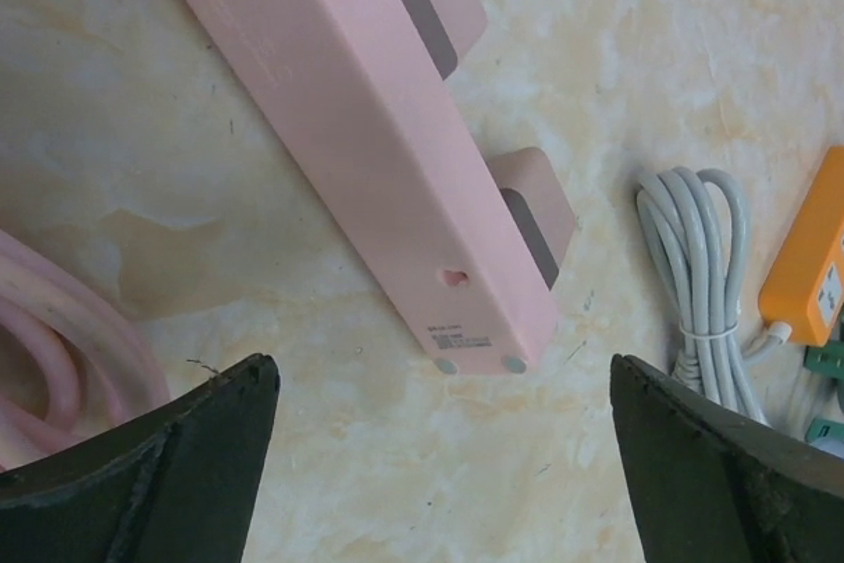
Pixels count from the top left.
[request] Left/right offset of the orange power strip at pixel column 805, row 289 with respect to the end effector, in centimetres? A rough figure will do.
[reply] The TCP must translate sideways to align with the orange power strip at pixel column 805, row 289, by 23 centimetres to the right.
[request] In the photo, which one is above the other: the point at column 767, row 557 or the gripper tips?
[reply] In the photo, the gripper tips are above the point at column 767, row 557.
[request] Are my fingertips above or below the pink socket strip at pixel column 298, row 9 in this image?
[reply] In the image, the fingertips are below the pink socket strip at pixel column 298, row 9.
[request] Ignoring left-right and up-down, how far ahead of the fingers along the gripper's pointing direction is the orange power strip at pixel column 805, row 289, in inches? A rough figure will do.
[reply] The approach depth from the fingertips to the orange power strip at pixel column 805, row 289 is about 6 inches.
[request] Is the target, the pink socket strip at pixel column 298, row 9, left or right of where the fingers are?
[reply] Aligning the TCP with the pink socket strip at pixel column 298, row 9 requires a shift to the left.
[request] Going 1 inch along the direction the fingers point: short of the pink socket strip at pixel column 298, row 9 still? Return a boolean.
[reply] True
